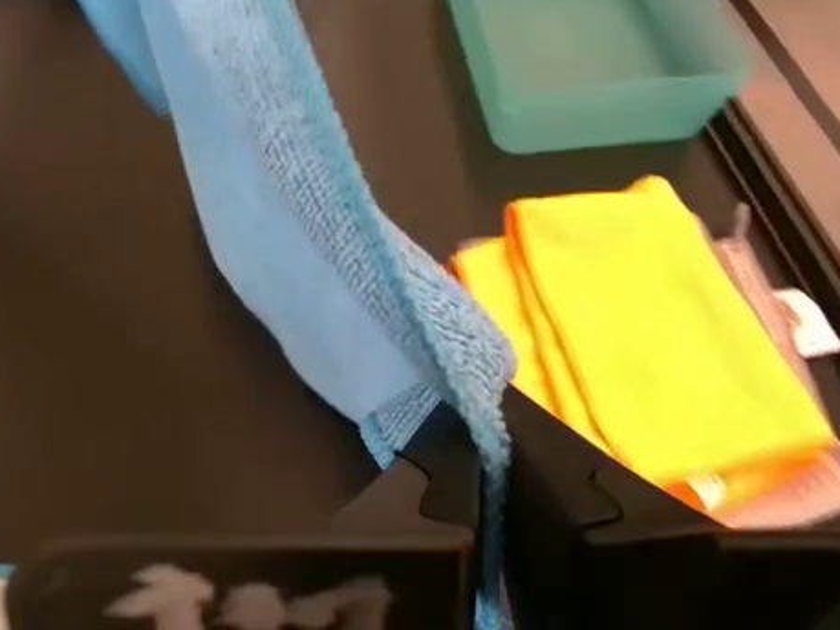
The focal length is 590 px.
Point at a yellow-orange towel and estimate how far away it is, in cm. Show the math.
Location: (648, 356)
Opposite edges: (541, 201), (736, 504)
Size in the image = √((736 − 541)² + (504 − 201)²) = 360 px
Physical size ≈ 19.9 cm
Distance = focal length × physical size ÷ size in the image = 590 × 19.9 ÷ 360 = 32.6 cm
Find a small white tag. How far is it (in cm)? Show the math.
Location: (815, 337)
Opposite edges: (791, 290), (823, 353)
Size in the image = √((823 − 791)² + (353 − 290)²) = 71 px
Physical size ≈ 4.6 cm
Distance = focal length × physical size ÷ size in the image = 590 × 4.6 ÷ 71 = 38.2 cm
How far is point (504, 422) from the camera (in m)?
0.08
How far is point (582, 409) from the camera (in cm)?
32.7
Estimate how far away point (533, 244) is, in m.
0.36
